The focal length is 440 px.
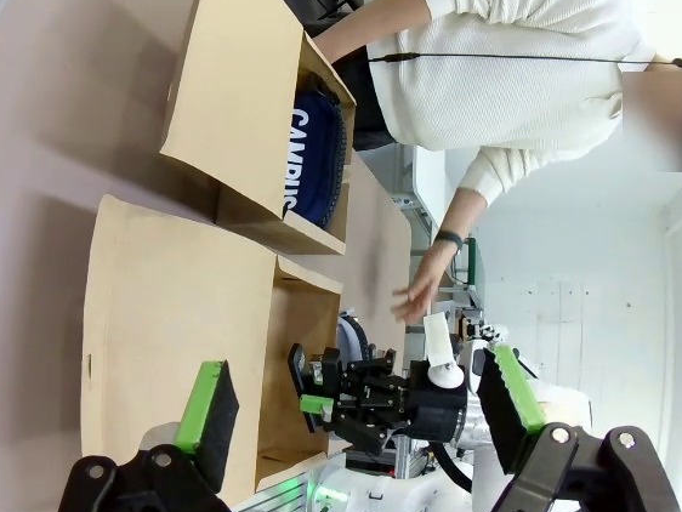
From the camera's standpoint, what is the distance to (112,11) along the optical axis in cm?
31.4

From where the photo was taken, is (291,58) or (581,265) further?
(581,265)

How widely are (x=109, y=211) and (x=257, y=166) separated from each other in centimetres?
15.6

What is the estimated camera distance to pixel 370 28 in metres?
0.743

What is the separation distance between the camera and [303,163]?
22.01 inches

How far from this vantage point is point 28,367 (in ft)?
0.845

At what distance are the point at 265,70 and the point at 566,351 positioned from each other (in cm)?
330.0

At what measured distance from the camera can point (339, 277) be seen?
31.71 inches

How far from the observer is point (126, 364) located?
0.273 metres

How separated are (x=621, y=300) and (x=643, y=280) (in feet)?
0.837

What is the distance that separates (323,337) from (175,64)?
0.394 m

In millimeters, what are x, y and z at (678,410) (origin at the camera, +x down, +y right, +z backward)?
(1130, 2465, -2386)

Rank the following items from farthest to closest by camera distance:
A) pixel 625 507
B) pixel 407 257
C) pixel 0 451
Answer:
pixel 407 257 > pixel 0 451 > pixel 625 507

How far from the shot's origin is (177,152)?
280 millimetres

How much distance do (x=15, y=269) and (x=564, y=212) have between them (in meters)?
3.756

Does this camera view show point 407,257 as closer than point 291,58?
No

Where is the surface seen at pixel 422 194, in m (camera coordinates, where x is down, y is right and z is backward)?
(-0.220, 0.294, -1.553)

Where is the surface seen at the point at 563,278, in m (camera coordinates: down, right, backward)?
(0.180, 1.768, -3.191)

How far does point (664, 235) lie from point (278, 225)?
3.700 meters

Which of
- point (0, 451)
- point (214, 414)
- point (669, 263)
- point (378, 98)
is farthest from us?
point (669, 263)

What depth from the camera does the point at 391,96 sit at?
0.876 meters

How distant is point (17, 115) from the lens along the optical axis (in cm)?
24.7
